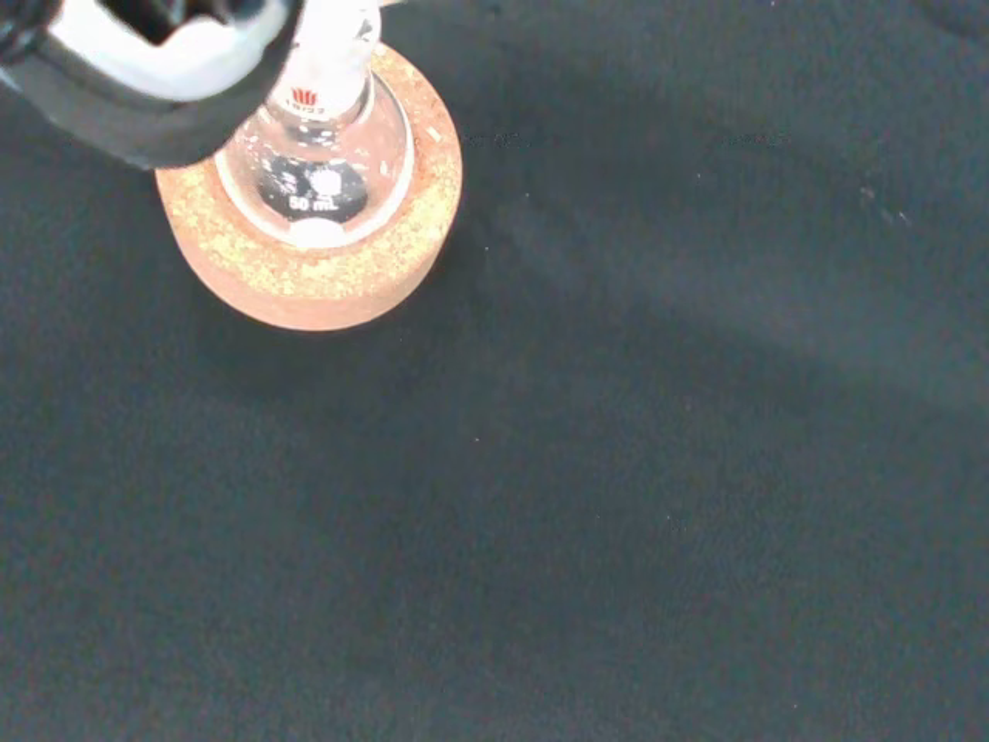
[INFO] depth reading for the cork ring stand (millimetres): 241
